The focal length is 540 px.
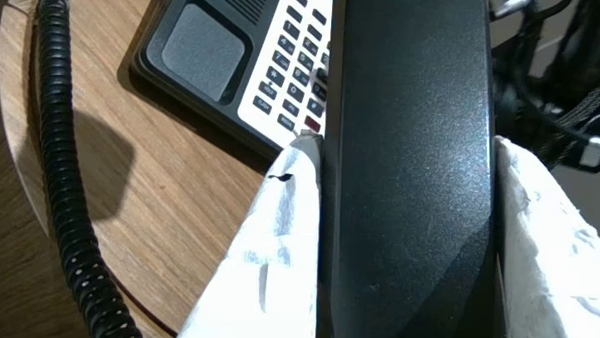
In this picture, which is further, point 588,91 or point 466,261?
point 588,91

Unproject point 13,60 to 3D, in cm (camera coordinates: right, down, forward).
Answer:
(-14.9, -5.7, 30.1)

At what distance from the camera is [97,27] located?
0.349 metres

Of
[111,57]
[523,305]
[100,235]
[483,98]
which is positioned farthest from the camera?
[111,57]

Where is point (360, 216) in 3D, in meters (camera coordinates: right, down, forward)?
(0.011, 0.008, 0.092)

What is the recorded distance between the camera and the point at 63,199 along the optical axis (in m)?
0.278

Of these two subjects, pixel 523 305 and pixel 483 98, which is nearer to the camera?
pixel 523 305

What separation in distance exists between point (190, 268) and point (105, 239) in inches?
2.17

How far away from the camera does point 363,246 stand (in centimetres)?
9.0

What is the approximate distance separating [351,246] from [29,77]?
267mm

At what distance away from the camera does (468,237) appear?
0.090m

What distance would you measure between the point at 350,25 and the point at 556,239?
0.179 ft

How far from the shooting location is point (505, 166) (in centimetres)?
9.5

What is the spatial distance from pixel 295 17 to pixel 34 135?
208mm

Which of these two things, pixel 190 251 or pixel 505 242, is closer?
pixel 505 242

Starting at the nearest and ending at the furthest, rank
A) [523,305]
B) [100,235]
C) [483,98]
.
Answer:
[523,305] < [483,98] < [100,235]

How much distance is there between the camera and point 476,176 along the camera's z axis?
0.093 meters

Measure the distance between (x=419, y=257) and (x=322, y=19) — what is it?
37.6 cm

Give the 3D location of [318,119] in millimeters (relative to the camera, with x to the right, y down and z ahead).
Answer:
(15, -37, 411)

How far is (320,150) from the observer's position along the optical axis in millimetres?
103

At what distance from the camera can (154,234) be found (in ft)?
1.078

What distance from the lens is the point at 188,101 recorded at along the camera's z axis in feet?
1.159

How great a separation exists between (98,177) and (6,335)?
0.440 ft
